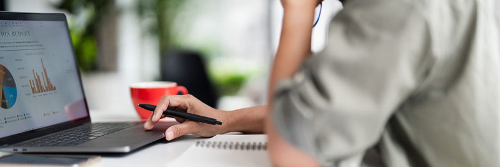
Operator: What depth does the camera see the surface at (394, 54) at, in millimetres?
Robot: 553 mm
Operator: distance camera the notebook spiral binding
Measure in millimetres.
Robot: 759 mm
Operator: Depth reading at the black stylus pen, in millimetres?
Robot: 836 mm
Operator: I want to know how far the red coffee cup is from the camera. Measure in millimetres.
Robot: 977 mm
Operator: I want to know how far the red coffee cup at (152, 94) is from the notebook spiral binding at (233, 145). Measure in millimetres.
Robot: 279 mm
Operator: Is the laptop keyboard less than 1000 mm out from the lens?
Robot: yes
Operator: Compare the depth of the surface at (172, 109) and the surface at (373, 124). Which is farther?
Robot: the surface at (172, 109)
